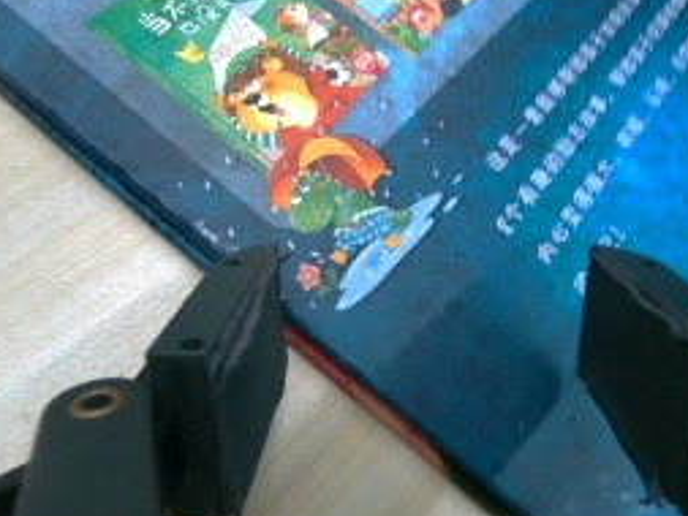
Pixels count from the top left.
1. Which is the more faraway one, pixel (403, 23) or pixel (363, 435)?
pixel (403, 23)
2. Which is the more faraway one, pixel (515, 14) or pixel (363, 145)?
pixel (515, 14)
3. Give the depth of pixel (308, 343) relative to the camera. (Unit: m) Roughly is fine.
0.10 m
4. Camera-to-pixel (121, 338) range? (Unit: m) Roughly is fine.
0.11 m
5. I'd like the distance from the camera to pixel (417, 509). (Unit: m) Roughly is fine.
0.11 m
